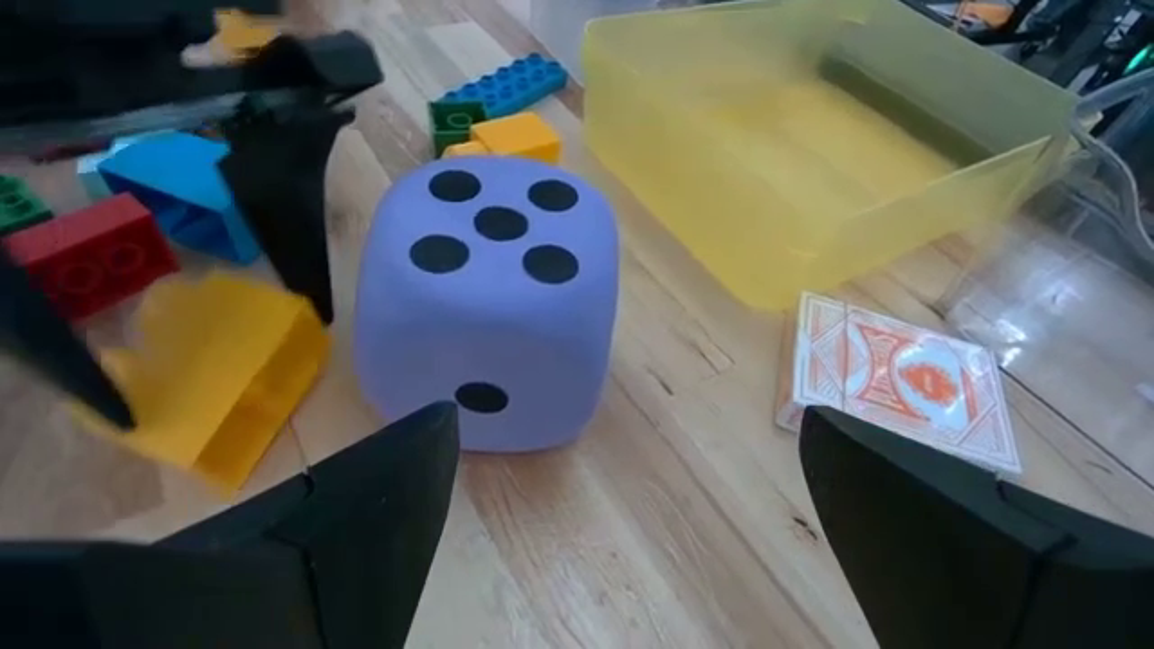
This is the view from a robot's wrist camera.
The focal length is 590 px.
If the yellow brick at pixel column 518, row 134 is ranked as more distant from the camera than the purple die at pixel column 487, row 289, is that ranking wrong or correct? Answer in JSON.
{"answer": "correct"}
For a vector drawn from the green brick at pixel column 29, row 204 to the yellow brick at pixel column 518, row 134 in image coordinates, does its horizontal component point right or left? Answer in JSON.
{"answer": "right"}
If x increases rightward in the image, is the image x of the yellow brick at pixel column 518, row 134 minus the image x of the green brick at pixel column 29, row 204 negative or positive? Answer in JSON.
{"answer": "positive"}
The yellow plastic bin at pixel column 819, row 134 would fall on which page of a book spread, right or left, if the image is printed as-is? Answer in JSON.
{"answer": "right"}
